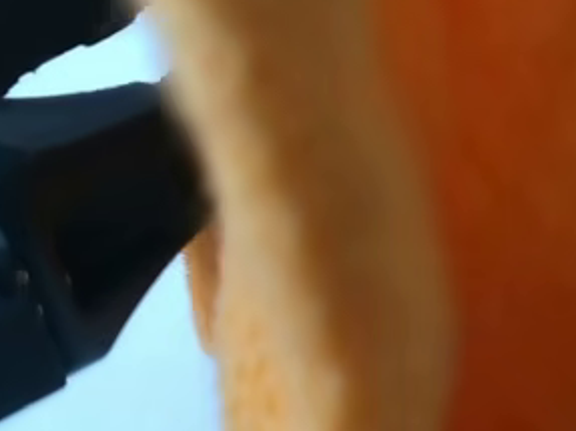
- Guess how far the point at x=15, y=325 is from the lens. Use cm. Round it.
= 22
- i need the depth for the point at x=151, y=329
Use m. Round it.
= 0.39
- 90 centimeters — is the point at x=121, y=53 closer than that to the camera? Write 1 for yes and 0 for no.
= 1
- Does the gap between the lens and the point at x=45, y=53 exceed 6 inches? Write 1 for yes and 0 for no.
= 1
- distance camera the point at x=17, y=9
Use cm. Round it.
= 31
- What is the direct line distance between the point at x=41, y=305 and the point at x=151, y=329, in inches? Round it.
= 7
